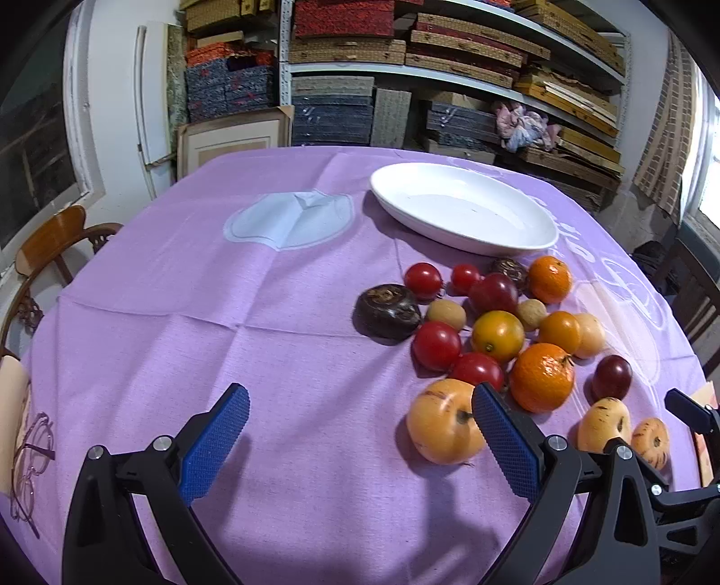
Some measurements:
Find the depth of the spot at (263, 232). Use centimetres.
29.1 centimetres
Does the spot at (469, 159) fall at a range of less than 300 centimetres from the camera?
yes
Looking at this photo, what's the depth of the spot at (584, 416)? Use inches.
5.0 inches
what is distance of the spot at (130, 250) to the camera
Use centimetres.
27.0 centimetres
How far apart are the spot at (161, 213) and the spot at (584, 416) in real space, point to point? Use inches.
22.2 inches
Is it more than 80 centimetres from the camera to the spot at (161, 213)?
no
